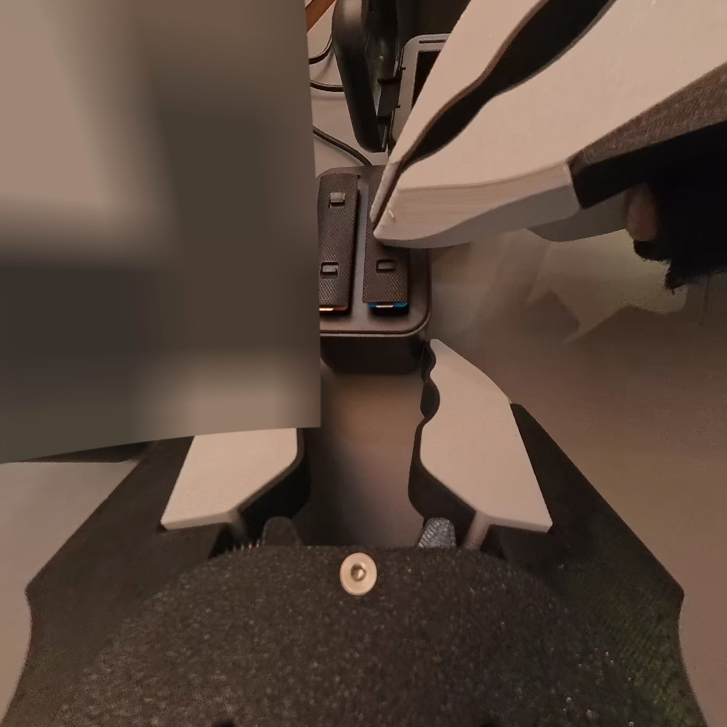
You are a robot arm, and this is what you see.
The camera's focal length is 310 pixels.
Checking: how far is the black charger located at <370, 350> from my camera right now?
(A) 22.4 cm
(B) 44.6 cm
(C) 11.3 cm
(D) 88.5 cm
C
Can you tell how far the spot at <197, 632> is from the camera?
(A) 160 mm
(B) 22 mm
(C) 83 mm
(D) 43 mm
D
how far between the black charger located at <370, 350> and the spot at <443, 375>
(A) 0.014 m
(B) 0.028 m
B
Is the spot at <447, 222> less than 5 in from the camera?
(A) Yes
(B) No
A
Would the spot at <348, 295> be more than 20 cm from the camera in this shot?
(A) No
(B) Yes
A
